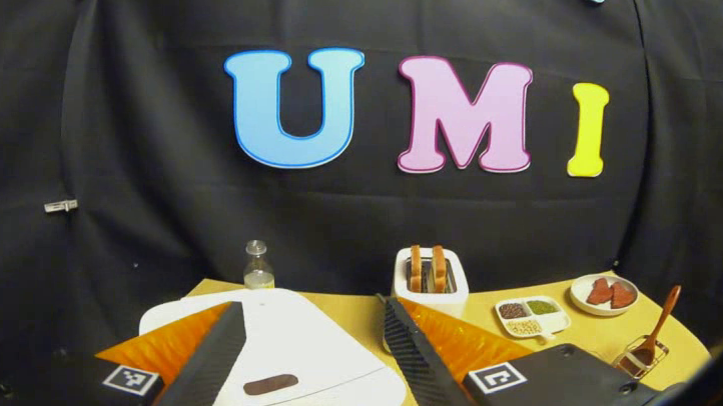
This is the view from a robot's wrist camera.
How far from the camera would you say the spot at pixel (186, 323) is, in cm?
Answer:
The depth is 11.2 centimeters.
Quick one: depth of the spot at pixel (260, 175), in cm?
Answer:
The depth is 71.6 centimeters.
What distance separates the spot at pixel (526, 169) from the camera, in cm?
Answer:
About 75.6 centimeters.
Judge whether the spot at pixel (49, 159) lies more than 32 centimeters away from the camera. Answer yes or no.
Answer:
Yes
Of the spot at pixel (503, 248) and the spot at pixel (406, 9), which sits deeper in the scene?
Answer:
The spot at pixel (503, 248) is further.
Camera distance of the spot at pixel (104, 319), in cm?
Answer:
It's 72.7 centimeters away.
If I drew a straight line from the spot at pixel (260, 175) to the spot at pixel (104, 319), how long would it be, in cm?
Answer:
Around 78.2 centimeters.
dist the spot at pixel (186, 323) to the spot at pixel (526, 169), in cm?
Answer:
About 83.0 centimeters apart.
